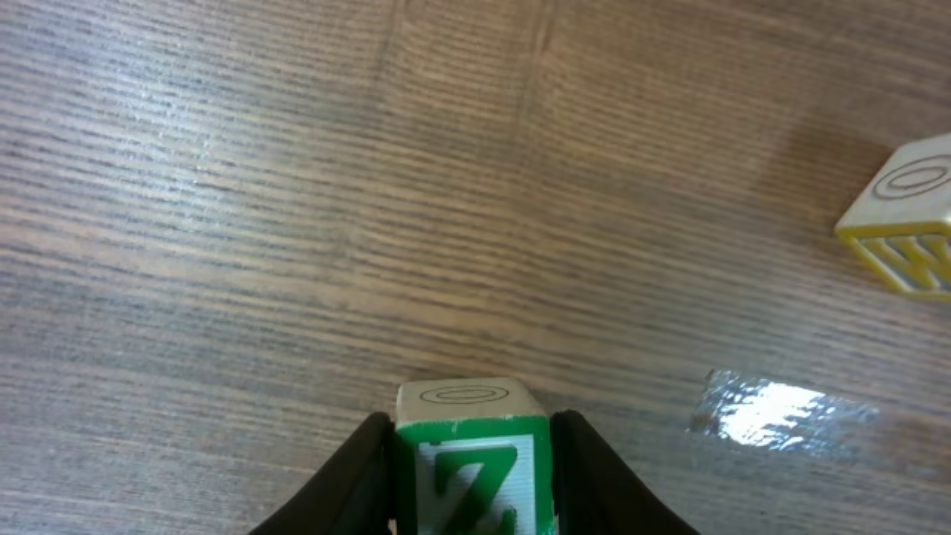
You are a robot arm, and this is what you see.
<question>Look at the green-and-white cube at (473,443): is the yellow cube at (893,228) to its left or its right in the photo?</question>
<answer>Right.</answer>
<question>The green-and-white cube at (473,443) stays where it is. Does the yellow cube at (893,228) need to move up or down in the image to get there?</question>
<answer>Down.</answer>
